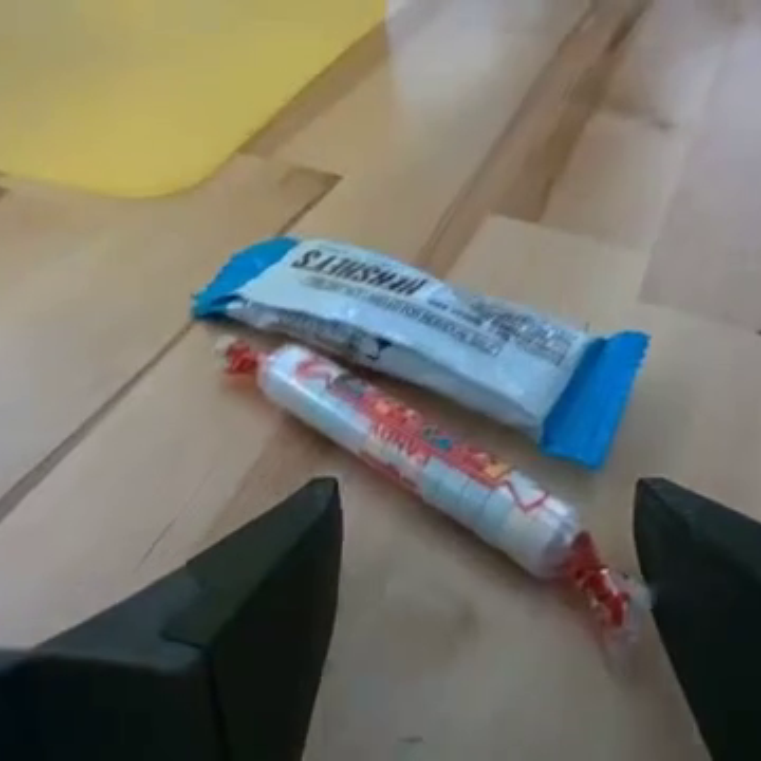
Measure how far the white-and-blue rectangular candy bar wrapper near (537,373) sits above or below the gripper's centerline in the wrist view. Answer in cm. Around 1.4 cm up, I think.
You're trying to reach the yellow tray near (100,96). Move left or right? Easy: left.
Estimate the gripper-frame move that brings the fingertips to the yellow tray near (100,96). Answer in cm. Shift 11.9 cm left, 6.9 cm up and 14.7 cm forward.
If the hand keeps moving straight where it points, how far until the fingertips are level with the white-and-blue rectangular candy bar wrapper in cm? About 2.4 cm along the axis.
